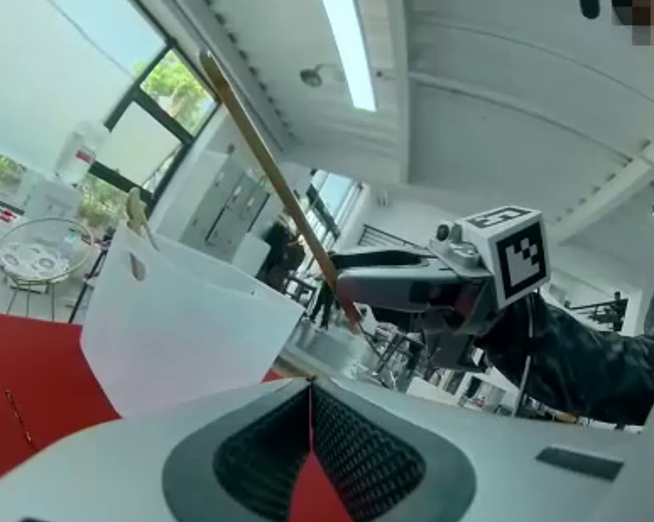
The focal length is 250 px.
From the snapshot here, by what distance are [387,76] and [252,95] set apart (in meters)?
1.716

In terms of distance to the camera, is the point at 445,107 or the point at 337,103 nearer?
the point at 445,107

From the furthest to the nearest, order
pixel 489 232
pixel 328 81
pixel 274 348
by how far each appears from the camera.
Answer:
1. pixel 328 81
2. pixel 274 348
3. pixel 489 232

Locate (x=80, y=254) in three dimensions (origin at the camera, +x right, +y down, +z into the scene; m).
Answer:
(-2.064, -0.038, 1.622)

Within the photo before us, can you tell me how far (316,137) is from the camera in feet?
11.285

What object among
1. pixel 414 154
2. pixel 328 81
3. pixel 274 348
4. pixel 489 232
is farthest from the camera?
pixel 414 154

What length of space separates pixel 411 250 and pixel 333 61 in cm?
253.8

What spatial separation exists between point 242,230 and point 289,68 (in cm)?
197.6

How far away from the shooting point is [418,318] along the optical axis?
0.241 m

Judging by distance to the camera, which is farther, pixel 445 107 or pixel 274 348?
pixel 445 107

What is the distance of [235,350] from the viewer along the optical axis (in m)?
0.403

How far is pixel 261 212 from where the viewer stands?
3.509 meters

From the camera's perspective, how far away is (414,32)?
1.429 m

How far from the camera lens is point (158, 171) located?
100.77 inches

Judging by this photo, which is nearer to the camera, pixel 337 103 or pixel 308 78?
pixel 308 78

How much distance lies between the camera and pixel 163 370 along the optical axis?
0.285 meters

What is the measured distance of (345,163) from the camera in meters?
3.415

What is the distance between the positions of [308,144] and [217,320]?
3.841m

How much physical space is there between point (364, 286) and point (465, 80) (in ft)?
7.458

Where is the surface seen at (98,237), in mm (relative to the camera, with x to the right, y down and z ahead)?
(-2407, -232, 2134)

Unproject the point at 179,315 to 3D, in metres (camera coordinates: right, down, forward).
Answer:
(-0.177, 0.067, 0.279)

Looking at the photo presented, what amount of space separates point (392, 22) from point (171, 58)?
2325 mm

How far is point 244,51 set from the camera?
222.5 centimetres
